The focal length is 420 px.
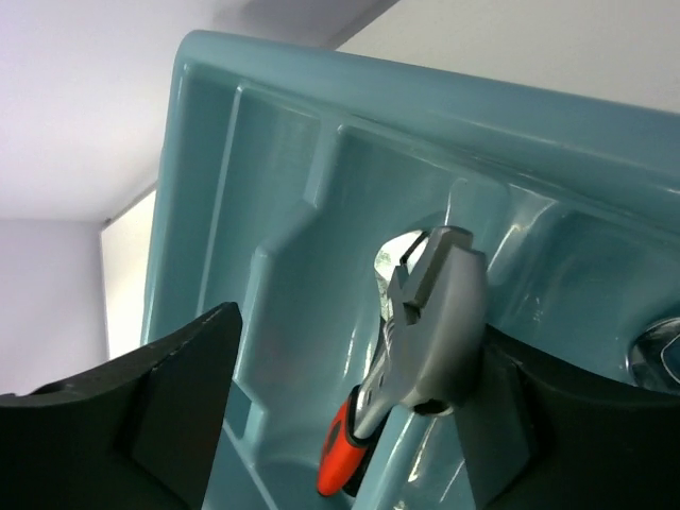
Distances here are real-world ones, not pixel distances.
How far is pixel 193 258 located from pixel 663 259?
0.998ft

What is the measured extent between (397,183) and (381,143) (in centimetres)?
2.4

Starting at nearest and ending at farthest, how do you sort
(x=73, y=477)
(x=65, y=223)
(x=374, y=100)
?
(x=73, y=477)
(x=374, y=100)
(x=65, y=223)

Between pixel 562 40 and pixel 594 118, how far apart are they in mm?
118

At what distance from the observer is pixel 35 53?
1.025ft

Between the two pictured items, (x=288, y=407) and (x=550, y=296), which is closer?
(x=550, y=296)

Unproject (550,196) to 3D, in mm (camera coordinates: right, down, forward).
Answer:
(71, -19, 137)

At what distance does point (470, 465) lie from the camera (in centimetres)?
11.3

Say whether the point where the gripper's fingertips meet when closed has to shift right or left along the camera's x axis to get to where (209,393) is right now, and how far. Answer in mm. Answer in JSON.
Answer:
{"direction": "left", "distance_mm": 35}

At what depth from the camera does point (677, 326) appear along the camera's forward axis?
5.67 inches

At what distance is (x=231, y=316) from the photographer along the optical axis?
140mm

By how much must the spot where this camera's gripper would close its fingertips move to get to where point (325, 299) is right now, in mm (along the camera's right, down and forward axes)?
(-7, 8, 111)

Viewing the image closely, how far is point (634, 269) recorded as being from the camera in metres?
0.149

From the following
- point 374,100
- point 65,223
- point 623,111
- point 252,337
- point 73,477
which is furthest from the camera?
point 65,223

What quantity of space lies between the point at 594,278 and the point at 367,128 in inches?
4.89

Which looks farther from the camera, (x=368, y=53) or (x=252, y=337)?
(x=368, y=53)

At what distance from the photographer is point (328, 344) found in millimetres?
272

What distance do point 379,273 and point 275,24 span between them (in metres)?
0.202

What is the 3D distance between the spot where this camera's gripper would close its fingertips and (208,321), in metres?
0.047

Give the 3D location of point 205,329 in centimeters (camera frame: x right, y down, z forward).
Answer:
(-3.6, 2.1, 11.4)

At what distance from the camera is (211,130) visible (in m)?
0.305

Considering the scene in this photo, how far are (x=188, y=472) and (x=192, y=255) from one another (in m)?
0.258

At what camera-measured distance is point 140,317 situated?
701 millimetres

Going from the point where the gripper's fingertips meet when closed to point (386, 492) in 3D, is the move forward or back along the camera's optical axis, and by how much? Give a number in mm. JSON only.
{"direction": "forward", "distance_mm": 23}

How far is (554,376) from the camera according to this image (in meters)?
0.078

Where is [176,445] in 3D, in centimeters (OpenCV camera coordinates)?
(-3.6, 4.4, 9.4)
